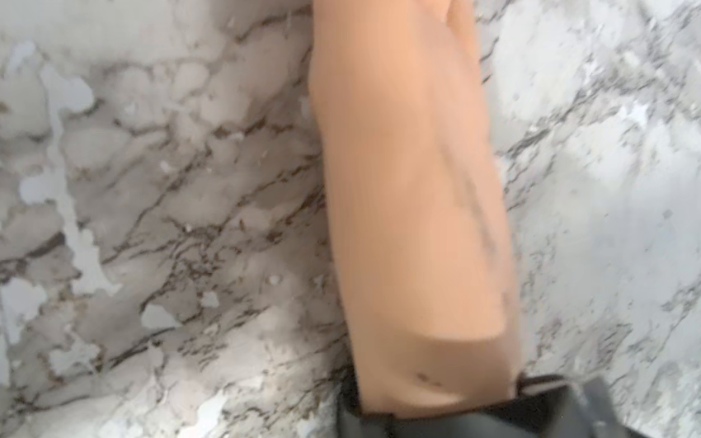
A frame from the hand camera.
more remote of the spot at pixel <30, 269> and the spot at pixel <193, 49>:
spot at pixel <193, 49>
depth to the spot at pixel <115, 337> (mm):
112
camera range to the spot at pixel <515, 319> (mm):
144
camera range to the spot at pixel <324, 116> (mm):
125
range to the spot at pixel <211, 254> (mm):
128
